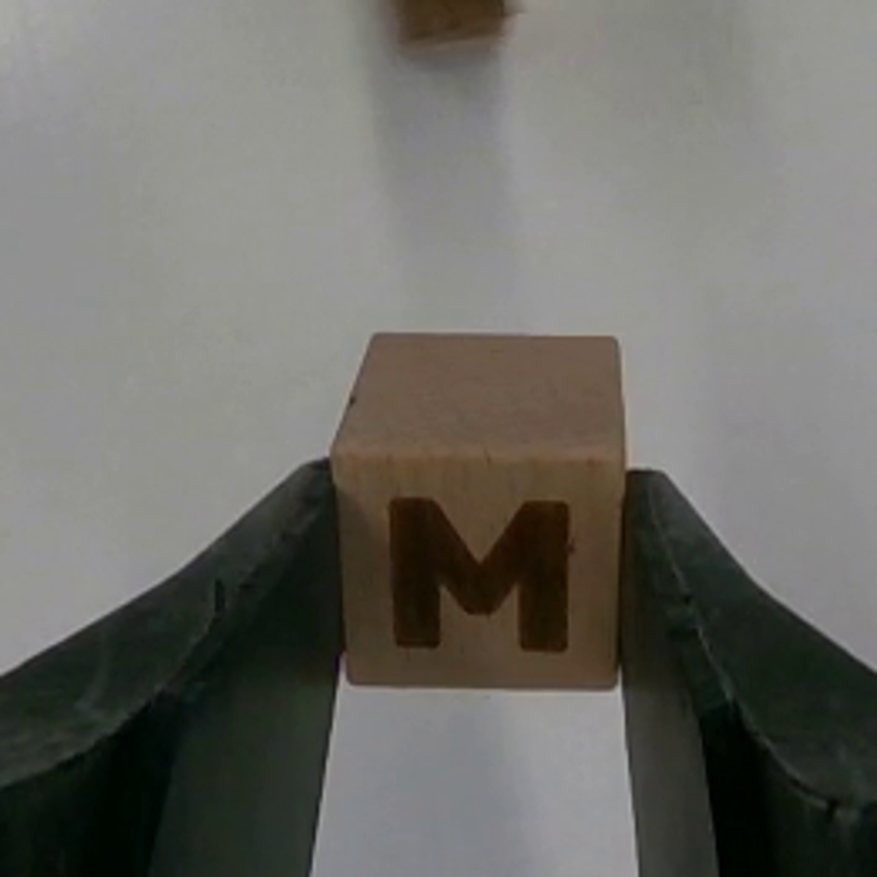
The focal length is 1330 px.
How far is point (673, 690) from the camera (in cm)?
8.9
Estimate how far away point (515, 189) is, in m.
0.38
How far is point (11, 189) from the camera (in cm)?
36.5
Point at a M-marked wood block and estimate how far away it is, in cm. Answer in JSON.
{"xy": [478, 455], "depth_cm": 12.9}
